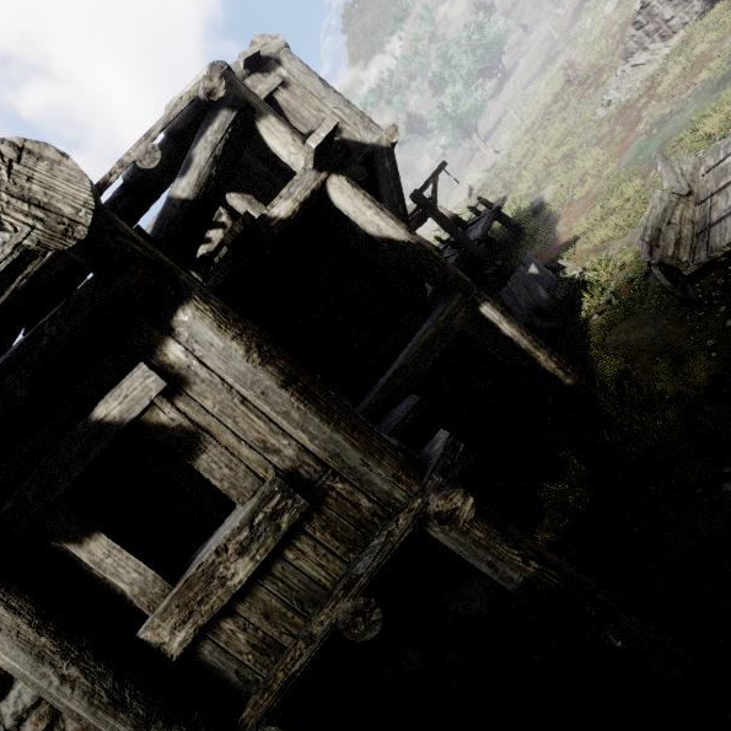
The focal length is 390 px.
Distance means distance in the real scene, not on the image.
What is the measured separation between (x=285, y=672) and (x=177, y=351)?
2.36m

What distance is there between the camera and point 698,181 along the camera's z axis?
20.6ft

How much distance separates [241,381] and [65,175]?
59.5 inches

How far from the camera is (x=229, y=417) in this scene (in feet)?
9.21

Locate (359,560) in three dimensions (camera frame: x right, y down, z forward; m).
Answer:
(-0.05, 1.42, 2.85)

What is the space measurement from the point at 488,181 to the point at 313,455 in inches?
1182

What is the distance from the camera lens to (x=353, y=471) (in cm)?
291

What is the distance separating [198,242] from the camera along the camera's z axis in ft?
16.9

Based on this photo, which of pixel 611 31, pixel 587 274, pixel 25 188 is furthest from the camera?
pixel 611 31

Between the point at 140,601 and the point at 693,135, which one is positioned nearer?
the point at 140,601

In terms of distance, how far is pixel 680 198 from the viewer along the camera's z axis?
19.5 ft

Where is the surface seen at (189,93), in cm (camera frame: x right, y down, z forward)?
(-213, -327, 471)

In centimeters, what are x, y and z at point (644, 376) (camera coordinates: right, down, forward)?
(401, 17, 574)

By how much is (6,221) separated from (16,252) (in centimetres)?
16

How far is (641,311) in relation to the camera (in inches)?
262

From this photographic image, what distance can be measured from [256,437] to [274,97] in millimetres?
7390

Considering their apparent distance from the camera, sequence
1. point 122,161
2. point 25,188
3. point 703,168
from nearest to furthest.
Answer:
point 25,188 < point 122,161 < point 703,168

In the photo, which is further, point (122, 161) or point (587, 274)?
point (587, 274)

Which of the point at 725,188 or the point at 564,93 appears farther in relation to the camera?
the point at 564,93

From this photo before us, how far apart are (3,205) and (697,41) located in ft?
62.4

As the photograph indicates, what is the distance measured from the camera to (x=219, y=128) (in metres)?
4.98

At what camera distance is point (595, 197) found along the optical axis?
41.1 feet

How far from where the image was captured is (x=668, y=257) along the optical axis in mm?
5172
